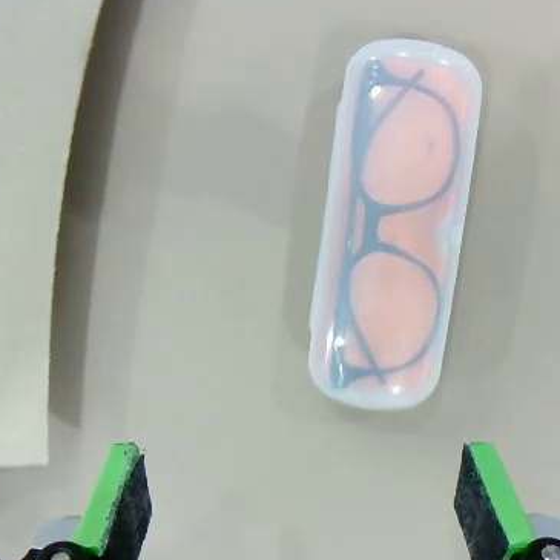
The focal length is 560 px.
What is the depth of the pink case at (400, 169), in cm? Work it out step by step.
True size ≈ 18.3 cm
Edges: (368, 409), (418, 40)
Size in the image = √((418 - 368)² + (409 - 40)²) = 372 px
Distance from the camera = focal length × true size / size in the image = 560 × 18.3 / 372 = 27.5 cm
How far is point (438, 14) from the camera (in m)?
0.240
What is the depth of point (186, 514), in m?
0.293
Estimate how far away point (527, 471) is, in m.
0.282
